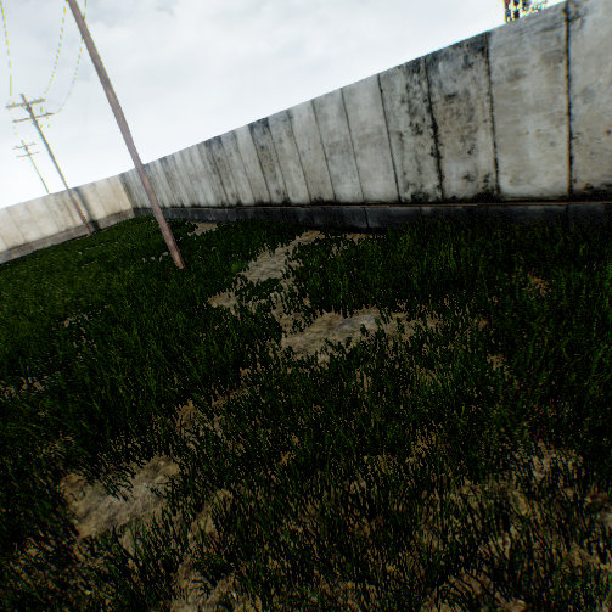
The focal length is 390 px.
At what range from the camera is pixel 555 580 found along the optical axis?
8.00 feet

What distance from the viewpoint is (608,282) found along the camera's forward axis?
4.96 m

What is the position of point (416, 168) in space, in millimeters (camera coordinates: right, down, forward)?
(2492, -3129, 8783)

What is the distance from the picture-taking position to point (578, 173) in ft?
21.2

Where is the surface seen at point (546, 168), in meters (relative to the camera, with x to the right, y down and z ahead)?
(4.14, -2.39, 6.78)

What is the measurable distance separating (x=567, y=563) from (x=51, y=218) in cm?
3514

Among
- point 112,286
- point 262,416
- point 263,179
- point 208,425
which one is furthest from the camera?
point 263,179

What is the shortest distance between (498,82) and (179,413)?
7.56 meters

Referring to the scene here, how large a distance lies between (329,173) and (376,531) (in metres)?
9.77

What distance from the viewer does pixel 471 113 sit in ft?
24.0

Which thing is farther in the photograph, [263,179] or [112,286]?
[263,179]

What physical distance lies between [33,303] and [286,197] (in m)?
9.22

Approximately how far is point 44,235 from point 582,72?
111ft

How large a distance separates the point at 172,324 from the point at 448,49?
7318 millimetres

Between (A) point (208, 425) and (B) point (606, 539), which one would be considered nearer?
(B) point (606, 539)

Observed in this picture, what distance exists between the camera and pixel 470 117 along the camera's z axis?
735 centimetres

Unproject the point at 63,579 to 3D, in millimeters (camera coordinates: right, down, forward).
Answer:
(-2154, 2420, 3485)

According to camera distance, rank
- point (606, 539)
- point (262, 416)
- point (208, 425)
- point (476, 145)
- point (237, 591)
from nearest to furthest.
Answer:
point (606, 539)
point (237, 591)
point (262, 416)
point (208, 425)
point (476, 145)

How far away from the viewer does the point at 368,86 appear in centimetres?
877

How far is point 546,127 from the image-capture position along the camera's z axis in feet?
21.3

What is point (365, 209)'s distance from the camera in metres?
10.6

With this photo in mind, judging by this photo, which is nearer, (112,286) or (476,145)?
(476,145)

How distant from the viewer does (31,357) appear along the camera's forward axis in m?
8.56
